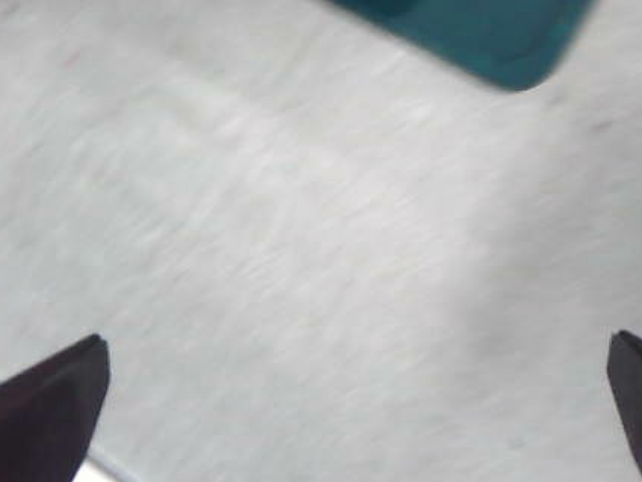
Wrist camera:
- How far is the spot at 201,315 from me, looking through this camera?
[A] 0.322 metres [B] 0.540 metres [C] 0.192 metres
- A
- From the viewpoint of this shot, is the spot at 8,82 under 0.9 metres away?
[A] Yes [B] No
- A
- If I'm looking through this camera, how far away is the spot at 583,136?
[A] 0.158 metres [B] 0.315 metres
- B
